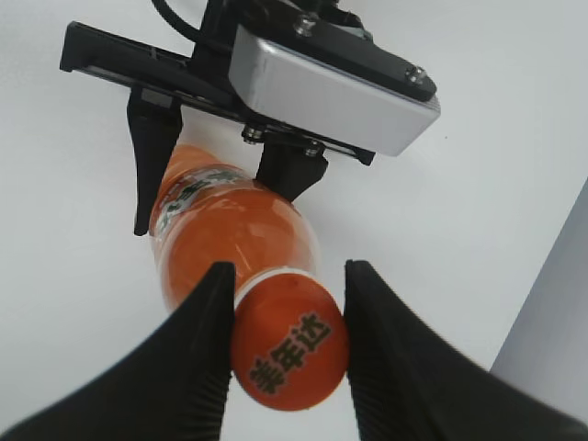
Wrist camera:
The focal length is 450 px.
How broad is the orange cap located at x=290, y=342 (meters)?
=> around 0.027 m
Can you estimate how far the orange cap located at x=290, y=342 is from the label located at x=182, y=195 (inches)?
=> around 4.3 in
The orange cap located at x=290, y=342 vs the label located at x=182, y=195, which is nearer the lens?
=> the orange cap
